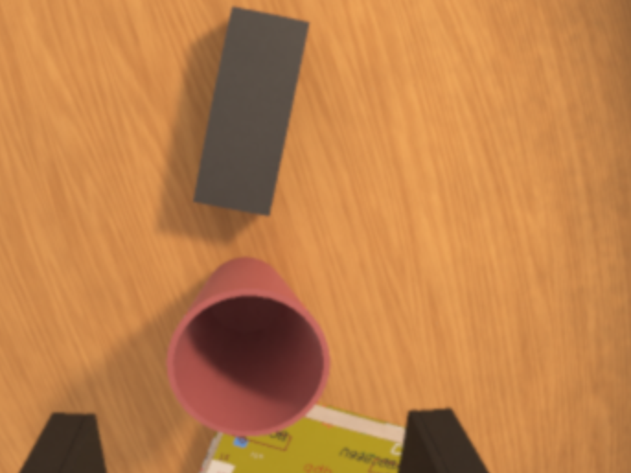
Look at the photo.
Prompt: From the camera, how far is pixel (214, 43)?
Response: 305 mm

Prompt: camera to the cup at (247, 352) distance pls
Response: 313 mm

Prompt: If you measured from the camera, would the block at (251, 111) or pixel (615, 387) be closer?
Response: The block at (251, 111)

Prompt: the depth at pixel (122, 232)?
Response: 318 mm

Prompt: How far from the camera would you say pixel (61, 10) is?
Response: 285 mm

